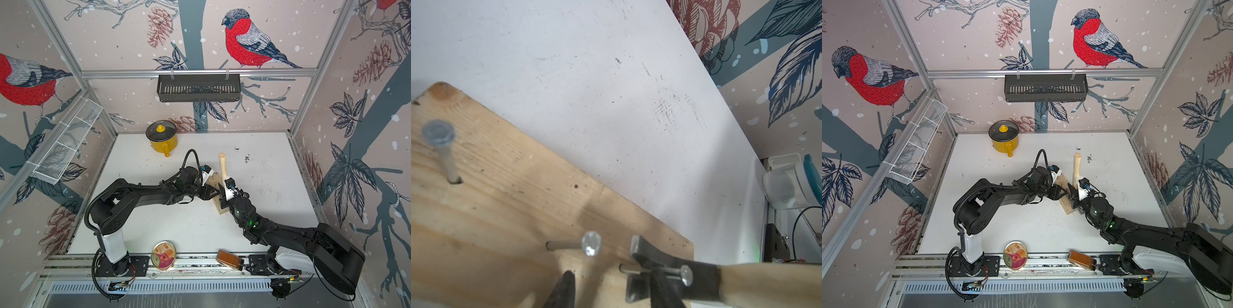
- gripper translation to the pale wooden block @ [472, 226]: Left by 61 mm, up by 29 mm, forward by 2 mm
